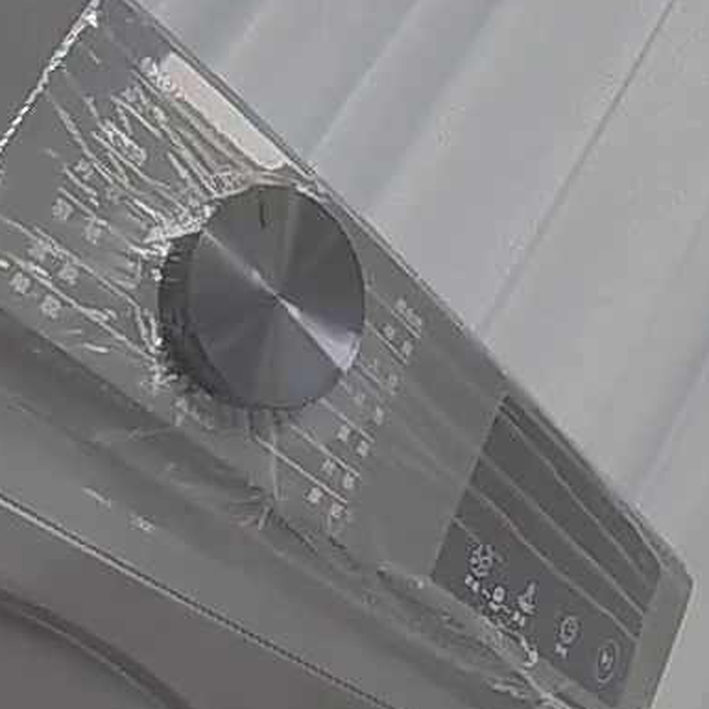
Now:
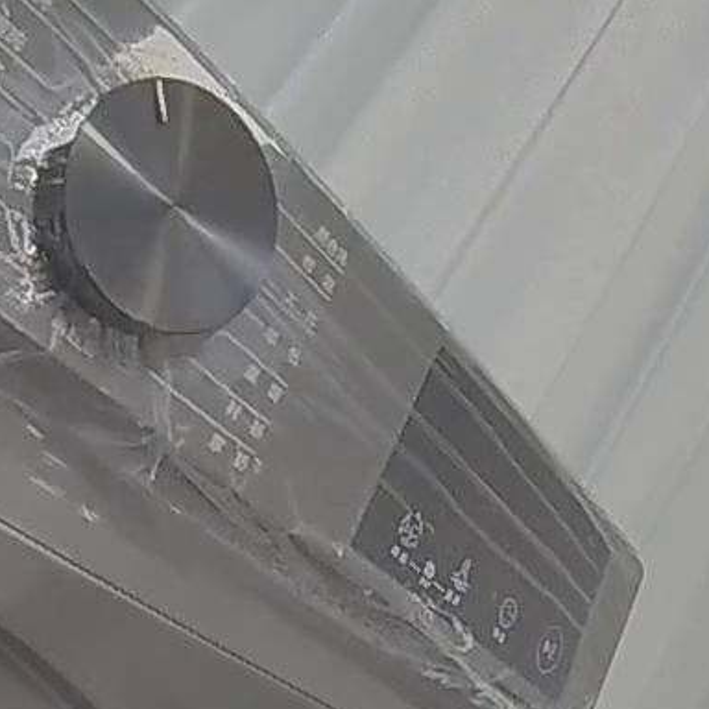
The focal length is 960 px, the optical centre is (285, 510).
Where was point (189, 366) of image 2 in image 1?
[290, 431]
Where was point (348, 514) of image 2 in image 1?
[427, 550]
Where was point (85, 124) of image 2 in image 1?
[202, 228]
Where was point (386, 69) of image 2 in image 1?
[436, 92]
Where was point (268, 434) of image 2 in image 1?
[358, 485]
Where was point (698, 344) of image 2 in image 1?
out of view
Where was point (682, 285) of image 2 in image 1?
out of view
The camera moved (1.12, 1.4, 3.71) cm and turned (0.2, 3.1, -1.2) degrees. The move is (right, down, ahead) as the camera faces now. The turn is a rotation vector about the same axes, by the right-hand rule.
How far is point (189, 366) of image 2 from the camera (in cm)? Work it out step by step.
In image 1: (290, 431)
Lens distortion: small
With the camera's turn undone = (290, 431) rotated by (-0.2, -3.1, 1.2) degrees = (240, 434)
Shift in y = 434 − 366 = 68 px
Pixels from centre = 434 − 510 = -76 px
Depth = (focal length × move down − pixels from centre × move ahead) ÷ shift = (960 × 1.4 − (-76) × 3.71) ÷ 68 = (1344 − (-281.96)) ÷ 68 = 1625.96 ÷ 68 = 23.9 cm
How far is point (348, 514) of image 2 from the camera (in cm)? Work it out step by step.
In image 1: (427, 550)
Lens distortion: small
With the camera's turn undone = (427, 550) rotated by (-0.2, -3.1, 1.2) degrees = (373, 555)
Shift in y = 555 − 514 = 41 px
Pixels from centre = 555 − 510 = 45 px
Depth = (focal length × move down − pixels from centre × move ahead) ÷ shift = (960 × 1.4 − 45 × 3.71) ÷ 41 = (1344 − 166.95) ÷ 41 = 1177.05 ÷ 41 = 28.7 cm
